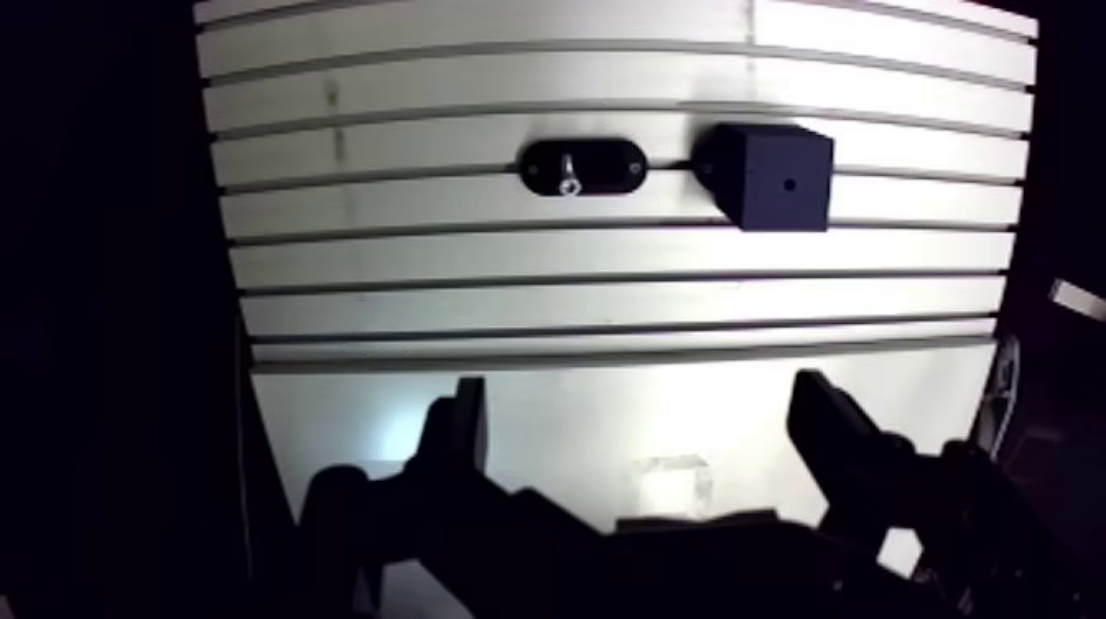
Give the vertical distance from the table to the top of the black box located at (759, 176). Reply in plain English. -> Its top is 0.071 m up.
